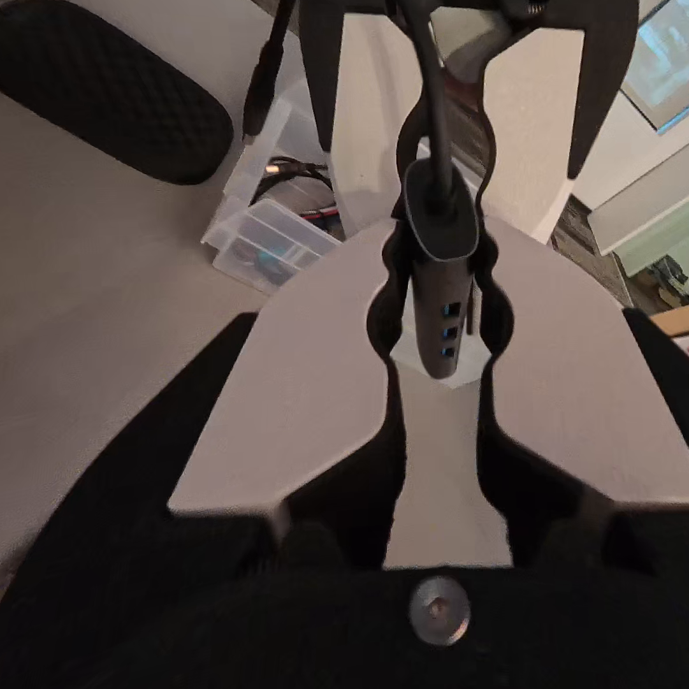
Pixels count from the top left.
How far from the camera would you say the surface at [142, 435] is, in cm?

8.3 centimetres

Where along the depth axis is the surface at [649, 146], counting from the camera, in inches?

116.0 inches

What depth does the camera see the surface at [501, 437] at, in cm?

7.2 centimetres

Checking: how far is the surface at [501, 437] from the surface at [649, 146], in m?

3.766 metres

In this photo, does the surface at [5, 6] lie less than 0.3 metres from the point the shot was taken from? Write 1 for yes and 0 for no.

0

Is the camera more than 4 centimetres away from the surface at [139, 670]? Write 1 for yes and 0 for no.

1

